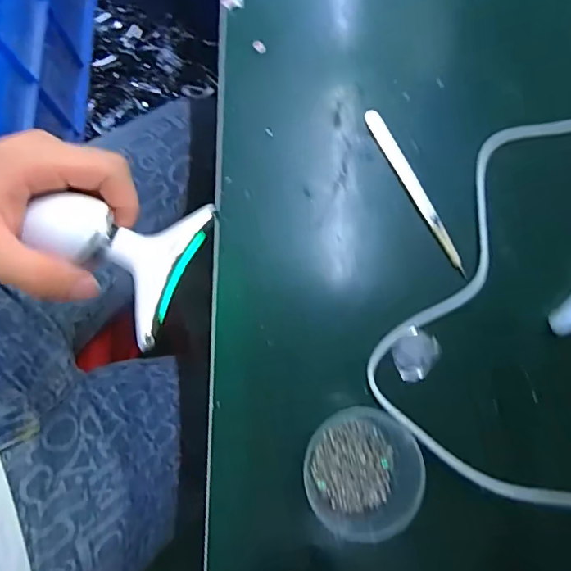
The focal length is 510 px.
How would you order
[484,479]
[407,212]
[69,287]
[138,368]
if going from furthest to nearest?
[138,368] > [407,212] > [484,479] > [69,287]

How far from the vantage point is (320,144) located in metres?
0.35

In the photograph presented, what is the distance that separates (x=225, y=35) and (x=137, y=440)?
0.36 m

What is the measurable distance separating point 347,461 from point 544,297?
0.17 metres

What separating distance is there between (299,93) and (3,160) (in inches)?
7.78

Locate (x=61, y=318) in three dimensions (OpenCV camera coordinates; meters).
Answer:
(-0.210, 0.030, 0.486)

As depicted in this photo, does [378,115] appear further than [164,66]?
No

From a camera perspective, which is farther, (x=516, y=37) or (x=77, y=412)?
(x=77, y=412)

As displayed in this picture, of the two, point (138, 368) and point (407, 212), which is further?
point (138, 368)

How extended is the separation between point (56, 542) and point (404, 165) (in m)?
0.38

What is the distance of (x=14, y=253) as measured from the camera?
9.85 inches

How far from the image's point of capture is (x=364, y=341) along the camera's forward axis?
0.35m

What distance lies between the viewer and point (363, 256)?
347 millimetres

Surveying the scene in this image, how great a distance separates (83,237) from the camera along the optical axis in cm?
26.5

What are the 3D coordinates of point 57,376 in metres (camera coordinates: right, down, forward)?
(-0.196, 0.077, 0.450)

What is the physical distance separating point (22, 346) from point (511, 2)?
475 millimetres

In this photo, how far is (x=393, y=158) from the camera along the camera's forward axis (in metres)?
0.35

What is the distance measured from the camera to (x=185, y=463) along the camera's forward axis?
0.53 m

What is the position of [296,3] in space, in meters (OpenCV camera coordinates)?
(0.008, -0.209, 0.366)

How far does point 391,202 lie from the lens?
1.148 ft

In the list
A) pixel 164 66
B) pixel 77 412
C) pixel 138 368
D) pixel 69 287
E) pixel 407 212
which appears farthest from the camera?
pixel 164 66

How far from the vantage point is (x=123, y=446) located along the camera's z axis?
474 mm

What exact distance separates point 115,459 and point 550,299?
0.38 meters
